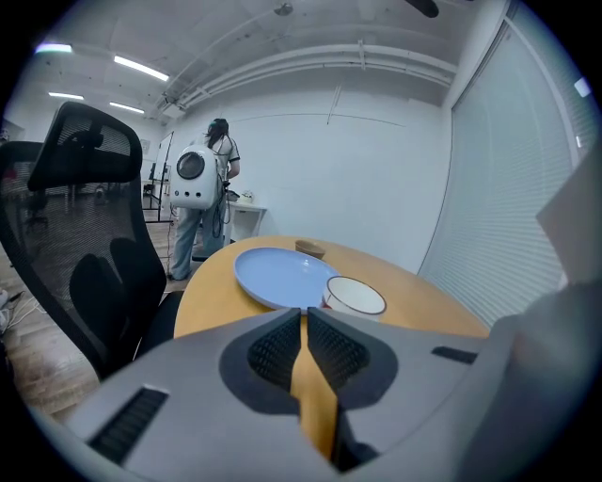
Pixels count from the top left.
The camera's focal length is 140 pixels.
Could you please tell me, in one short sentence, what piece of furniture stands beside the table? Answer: A black mesh-backed office chair stands next to the table.
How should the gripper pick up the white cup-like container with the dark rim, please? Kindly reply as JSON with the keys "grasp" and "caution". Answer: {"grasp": "Lower one finger inside the opening and keep the other outside, then close gently on the wall.", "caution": "Use light force and keep it upright, in case it is fragile or holds something."}
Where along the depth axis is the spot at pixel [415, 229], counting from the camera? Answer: approx. 1.19m
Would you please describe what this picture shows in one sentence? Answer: A wide-angle view past a gripper's two dark fingers shows a round wooden table with a few pieces of tableware, an office chair to the left, and someone wearing a white backpack standing further back in a white-walled room.
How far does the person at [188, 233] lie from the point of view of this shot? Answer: approx. 1.04m
